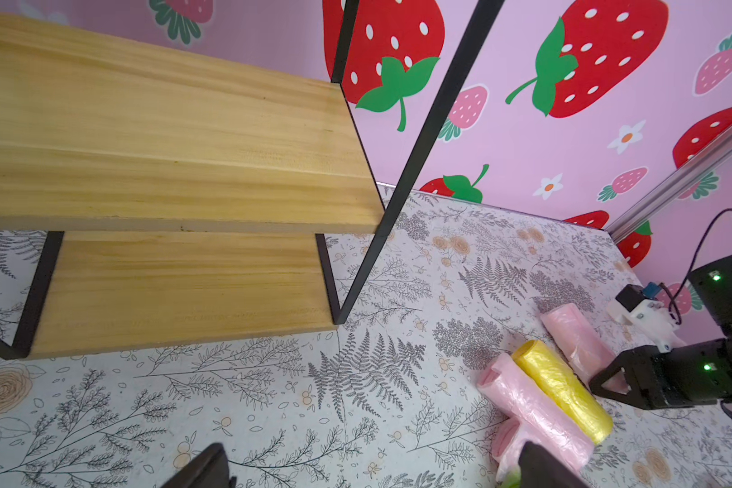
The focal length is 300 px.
How far ahead along the tool axis is the pink roll at (506,385) from the TCP? Roughly is fine. Spell it out. Answer: Twenty-one centimetres
Is the fingertip distance to the yellow plastic roll at (543,365) shorter than 70 centimetres? True or false? Answer: True
Quick one: is the pink roll at (506,385) leftward of the tool tip? True or false? Answer: False
